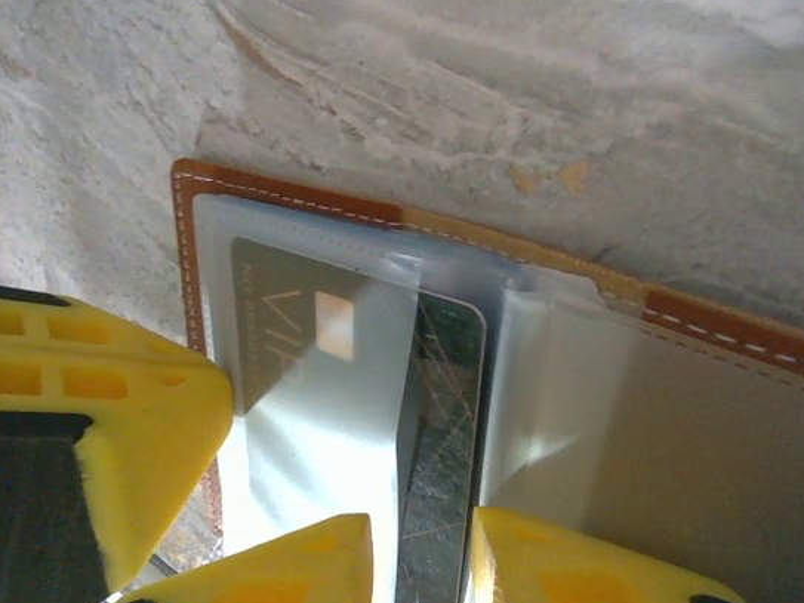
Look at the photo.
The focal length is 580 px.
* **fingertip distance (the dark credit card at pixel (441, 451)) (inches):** 0.6
